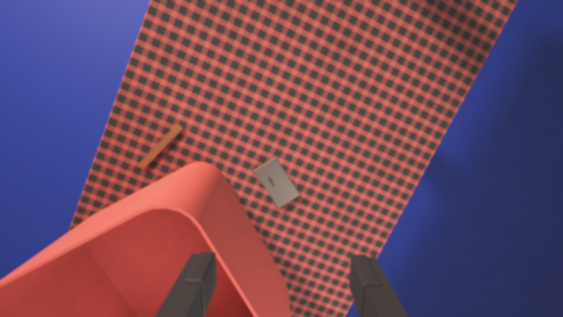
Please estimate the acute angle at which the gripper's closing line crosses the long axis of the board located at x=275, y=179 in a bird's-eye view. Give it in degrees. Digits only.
57
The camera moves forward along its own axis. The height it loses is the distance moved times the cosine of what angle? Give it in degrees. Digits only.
12
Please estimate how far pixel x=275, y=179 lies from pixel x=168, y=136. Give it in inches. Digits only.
7
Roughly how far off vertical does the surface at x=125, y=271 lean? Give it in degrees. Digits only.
90
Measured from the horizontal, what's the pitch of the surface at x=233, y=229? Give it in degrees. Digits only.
90
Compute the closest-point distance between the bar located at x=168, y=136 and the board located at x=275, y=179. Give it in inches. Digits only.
5
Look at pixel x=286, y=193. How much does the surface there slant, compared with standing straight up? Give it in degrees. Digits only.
90
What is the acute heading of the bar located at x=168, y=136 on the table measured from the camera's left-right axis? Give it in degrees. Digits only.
45
